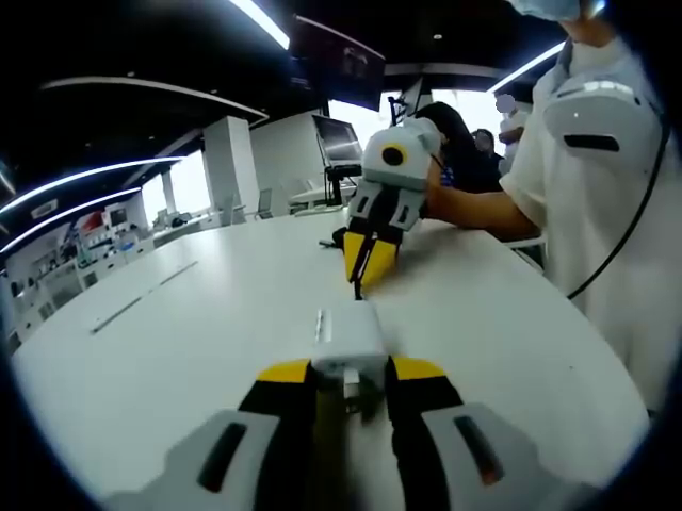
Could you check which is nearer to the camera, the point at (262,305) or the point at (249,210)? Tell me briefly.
the point at (262,305)
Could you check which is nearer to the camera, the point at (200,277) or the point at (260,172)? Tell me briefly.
the point at (200,277)
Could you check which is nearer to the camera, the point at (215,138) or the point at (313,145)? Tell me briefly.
the point at (215,138)
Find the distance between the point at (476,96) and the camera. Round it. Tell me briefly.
Close to 3.3 metres.
